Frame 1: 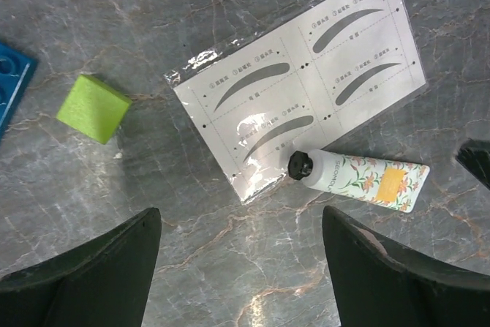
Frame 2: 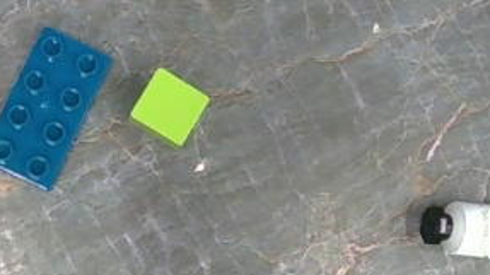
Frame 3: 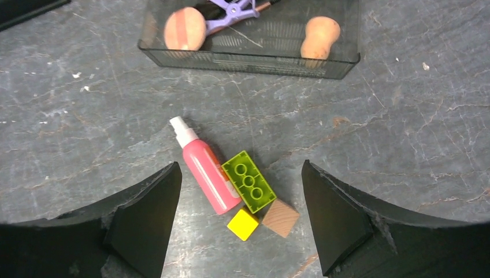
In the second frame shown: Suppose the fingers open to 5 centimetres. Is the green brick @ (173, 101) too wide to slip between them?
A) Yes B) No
B
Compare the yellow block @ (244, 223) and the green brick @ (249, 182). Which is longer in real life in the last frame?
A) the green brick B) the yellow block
A
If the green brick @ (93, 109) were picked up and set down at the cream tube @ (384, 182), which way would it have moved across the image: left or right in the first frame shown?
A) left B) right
B
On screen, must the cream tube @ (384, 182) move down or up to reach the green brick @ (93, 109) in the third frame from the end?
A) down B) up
B
